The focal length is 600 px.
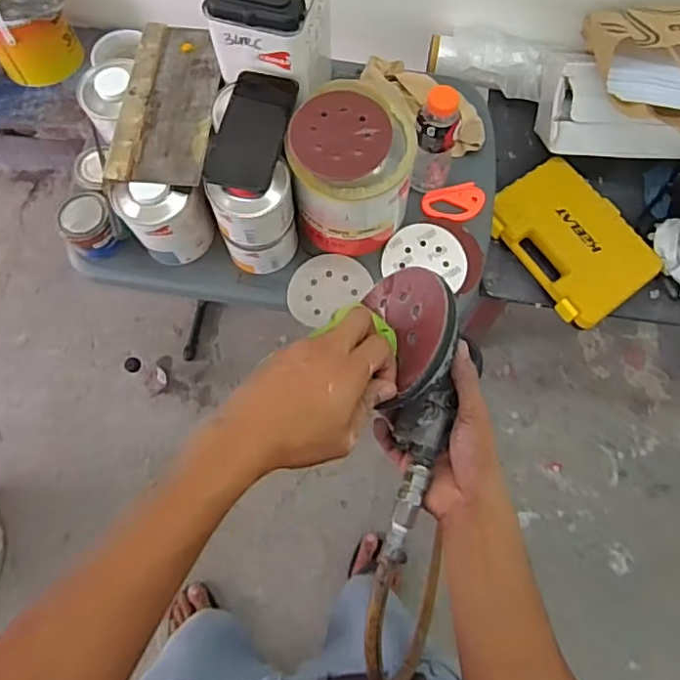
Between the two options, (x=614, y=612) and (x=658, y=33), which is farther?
(x=614, y=612)

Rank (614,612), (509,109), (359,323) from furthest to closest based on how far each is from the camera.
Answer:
(614,612) > (509,109) > (359,323)

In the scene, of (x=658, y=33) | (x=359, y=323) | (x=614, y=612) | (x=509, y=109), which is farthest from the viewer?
(x=614, y=612)

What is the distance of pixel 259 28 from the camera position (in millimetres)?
661

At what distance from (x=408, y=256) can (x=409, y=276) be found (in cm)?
36.4

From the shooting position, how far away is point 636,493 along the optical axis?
1.487 m

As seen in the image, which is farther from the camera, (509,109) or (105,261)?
(509,109)

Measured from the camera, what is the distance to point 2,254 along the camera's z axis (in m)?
1.642

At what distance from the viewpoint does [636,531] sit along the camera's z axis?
147.3 centimetres

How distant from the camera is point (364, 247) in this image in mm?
879

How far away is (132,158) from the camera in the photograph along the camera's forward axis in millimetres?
747

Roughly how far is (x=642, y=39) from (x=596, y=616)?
1.216 m

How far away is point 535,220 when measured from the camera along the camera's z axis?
993 millimetres

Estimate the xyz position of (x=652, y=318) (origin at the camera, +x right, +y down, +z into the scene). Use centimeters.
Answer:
(54.5, -4.4, 101.9)

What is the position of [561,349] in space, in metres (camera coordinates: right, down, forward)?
(0.572, 0.011, 1.543)

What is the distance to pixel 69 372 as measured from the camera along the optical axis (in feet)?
5.149

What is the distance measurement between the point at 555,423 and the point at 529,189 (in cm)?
71.0

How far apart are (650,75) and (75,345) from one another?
1407 mm

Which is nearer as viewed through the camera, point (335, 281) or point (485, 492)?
point (485, 492)

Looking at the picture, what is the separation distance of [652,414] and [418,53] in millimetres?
1039

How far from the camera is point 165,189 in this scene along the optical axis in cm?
75.6

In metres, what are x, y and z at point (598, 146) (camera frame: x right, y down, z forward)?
(0.446, -0.333, 0.954)

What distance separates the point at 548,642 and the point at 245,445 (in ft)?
0.833
